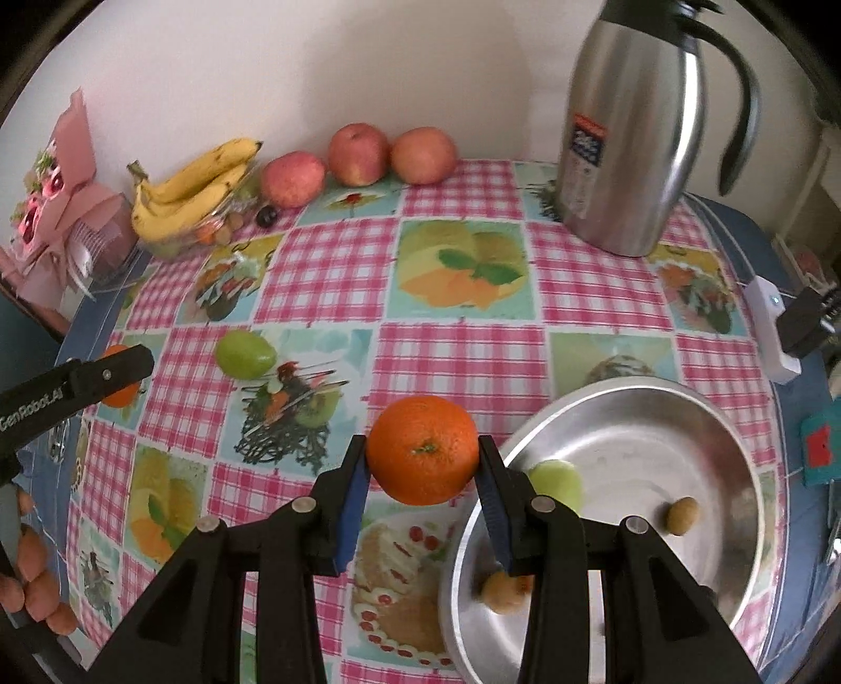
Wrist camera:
<question>How far should the jaws open to grab the larger orange at pixel 421,450, in inches?</question>
<answer>1.5 in.</answer>
<question>Is the larger orange at pixel 421,450 nearer to the camera than the green fruit at pixel 243,354, or the other way round?</question>
<answer>The larger orange.</answer>
<question>Give the depth of the metal plate at pixel 646,442 relative to the camera. Answer in inches.</question>
<answer>6.9 in.</answer>
<question>What's the as-the-crow-flies distance from the green fruit at pixel 243,354 to the metal plate at pixel 646,442, in inches?</question>
<answer>11.5 in.</answer>
